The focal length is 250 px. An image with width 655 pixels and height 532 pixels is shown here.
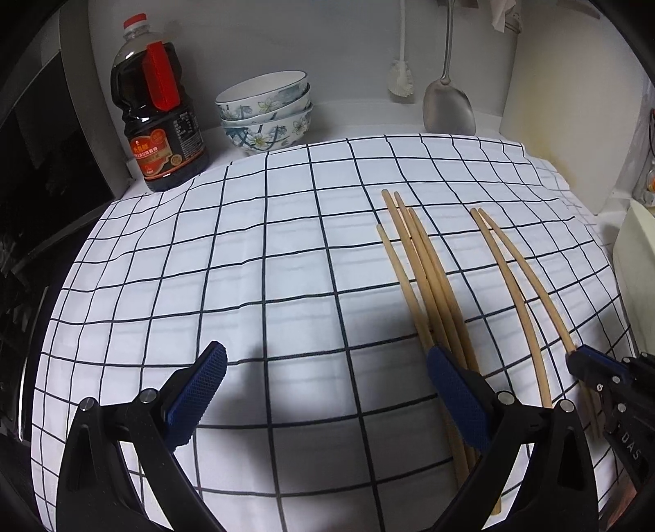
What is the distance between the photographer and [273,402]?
4.74 inches

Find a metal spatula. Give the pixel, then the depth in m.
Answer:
[448,107], 0.263 m

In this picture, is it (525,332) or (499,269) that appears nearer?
(525,332)

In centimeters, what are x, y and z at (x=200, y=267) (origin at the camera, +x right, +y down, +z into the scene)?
(-10.2, -0.5, 18.3)

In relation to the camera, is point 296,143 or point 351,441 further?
point 296,143

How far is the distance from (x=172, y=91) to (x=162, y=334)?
264 mm

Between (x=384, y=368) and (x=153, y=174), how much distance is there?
0.334m

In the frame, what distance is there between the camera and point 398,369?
0.129m

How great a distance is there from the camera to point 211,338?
0.145 meters

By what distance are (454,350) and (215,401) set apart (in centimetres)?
14.2

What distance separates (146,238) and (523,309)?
34.5 centimetres

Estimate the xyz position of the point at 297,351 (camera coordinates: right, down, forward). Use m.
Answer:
(-0.018, 0.045, 0.139)

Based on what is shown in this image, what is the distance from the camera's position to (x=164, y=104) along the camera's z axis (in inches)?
7.70

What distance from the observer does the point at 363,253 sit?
7.20 inches

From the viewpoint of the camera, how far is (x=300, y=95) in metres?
0.231

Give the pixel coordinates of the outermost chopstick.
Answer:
[532, 278]

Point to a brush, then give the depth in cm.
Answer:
(401,78), 29.0 cm

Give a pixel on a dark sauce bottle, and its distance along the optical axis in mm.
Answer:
(158, 123), 204 mm

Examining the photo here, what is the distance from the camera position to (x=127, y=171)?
30.6 centimetres

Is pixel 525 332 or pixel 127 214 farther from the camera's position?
pixel 127 214

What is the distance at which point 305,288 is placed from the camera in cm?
16.5
